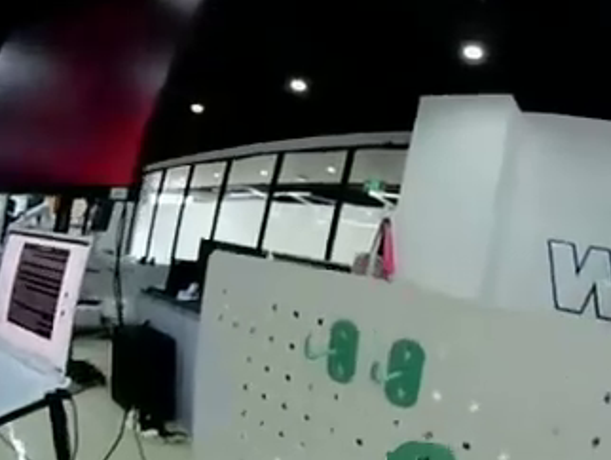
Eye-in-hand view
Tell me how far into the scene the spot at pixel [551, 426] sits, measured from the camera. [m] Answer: 0.171 metres
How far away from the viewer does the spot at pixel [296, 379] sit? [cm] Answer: 30.2 centimetres
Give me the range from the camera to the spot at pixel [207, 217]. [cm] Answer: 543.7 centimetres
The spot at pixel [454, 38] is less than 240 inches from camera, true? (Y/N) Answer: Y
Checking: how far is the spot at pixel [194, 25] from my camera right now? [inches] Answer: 20.8 inches
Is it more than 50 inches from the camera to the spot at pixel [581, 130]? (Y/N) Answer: Y
